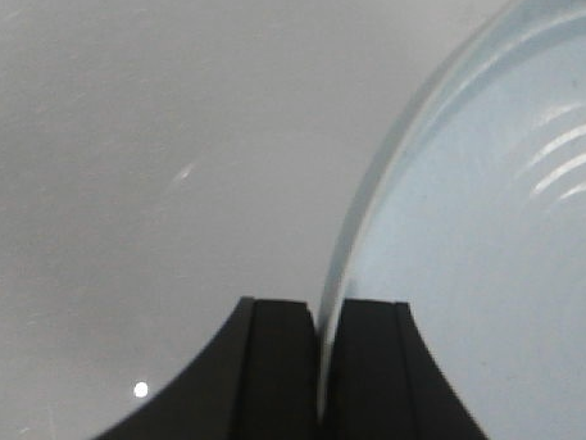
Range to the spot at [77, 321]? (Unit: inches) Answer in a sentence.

Looking through the camera, the spot at [77, 321] is about 8.8 inches away.

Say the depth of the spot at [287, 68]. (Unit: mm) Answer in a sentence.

The distance from the camera to the spot at [287, 68] is 253 millimetres.

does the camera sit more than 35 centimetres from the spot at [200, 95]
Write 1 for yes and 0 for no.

0

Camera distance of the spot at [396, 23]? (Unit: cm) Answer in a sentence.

The spot at [396, 23] is at a depth of 27.0 centimetres.

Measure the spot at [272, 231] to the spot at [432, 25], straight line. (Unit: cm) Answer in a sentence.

The straight-line distance between the spot at [272, 231] and the spot at [432, 25] is 11.9 centimetres.

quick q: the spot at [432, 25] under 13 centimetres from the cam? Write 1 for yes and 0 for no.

0

